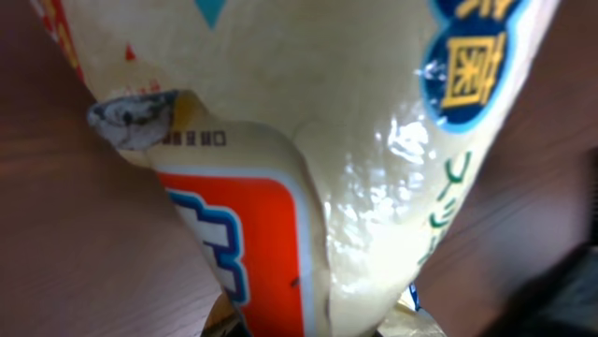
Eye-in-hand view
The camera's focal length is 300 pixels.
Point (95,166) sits 252 mm from the camera.
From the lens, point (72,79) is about 253 mm away.
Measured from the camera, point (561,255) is 462 mm away.
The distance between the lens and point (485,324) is 385 mm.
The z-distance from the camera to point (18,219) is 229 mm.
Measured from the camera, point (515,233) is 431 mm away.
